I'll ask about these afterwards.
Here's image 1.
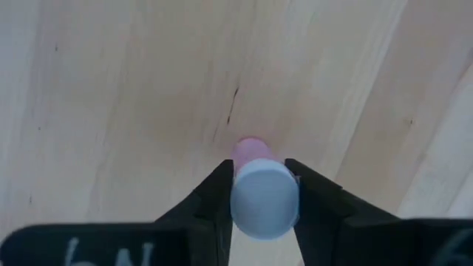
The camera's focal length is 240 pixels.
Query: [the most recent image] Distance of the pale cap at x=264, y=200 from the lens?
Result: 80 mm
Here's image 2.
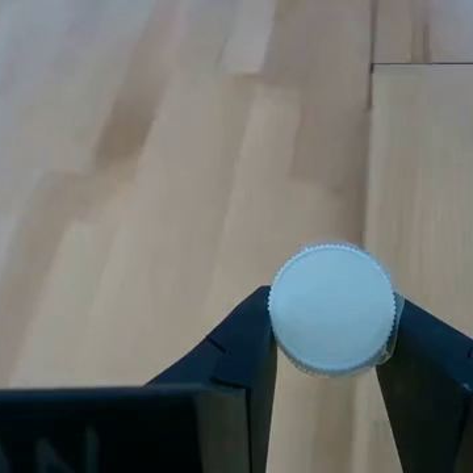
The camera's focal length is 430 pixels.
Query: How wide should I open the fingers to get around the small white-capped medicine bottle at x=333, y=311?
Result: 28 mm
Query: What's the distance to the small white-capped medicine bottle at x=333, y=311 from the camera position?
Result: 90 mm
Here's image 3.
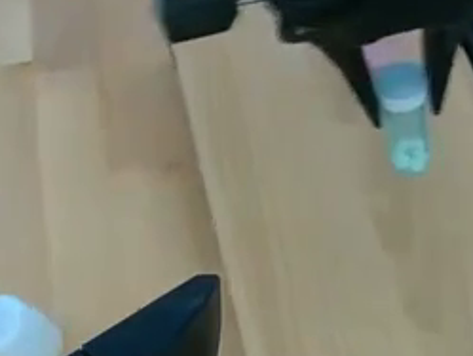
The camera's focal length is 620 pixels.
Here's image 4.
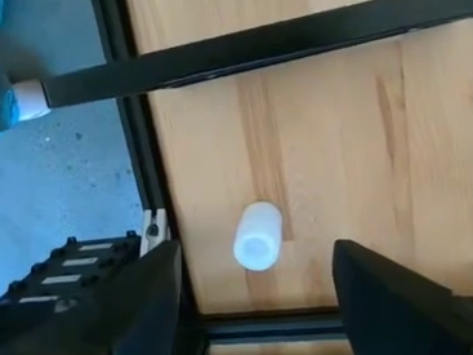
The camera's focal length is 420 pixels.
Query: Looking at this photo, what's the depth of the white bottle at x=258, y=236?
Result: 292 mm
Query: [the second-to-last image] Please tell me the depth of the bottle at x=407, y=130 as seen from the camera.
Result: 308 mm
